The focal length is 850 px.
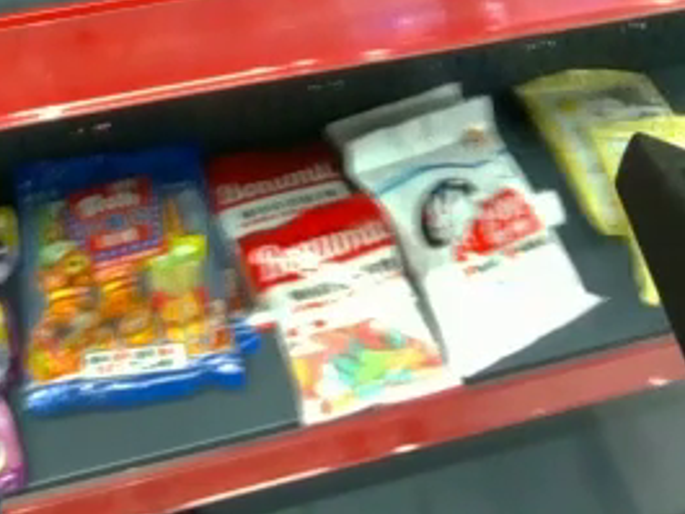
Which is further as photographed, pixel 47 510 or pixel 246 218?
pixel 246 218

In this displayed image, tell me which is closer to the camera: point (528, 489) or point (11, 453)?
point (11, 453)

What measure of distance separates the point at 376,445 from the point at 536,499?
0.43m

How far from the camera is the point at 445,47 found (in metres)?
0.34

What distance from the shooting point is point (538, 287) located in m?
0.70

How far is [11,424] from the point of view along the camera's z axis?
0.59 m

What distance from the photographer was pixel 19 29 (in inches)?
11.03

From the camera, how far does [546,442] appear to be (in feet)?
3.47

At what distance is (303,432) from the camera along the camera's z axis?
0.64 m

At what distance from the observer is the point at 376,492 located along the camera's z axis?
3.331ft

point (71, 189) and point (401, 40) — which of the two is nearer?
point (401, 40)

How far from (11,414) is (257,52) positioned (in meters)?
0.41

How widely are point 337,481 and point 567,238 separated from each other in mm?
431

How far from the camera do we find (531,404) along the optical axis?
70.5 centimetres

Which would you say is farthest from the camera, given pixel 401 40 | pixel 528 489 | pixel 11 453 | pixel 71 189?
pixel 528 489

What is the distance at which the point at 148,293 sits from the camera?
64.7cm

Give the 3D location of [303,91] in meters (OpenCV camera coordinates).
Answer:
(-0.039, -0.155, 0.784)

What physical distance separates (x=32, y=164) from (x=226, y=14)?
462mm

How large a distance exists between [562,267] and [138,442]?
367 millimetres

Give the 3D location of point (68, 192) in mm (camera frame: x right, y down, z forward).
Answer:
(-235, -54, 691)

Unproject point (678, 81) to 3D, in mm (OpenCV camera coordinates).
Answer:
(340, -181, 902)

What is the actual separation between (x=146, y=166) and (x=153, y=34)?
449mm

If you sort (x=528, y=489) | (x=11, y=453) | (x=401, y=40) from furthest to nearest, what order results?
(x=528, y=489) → (x=11, y=453) → (x=401, y=40)
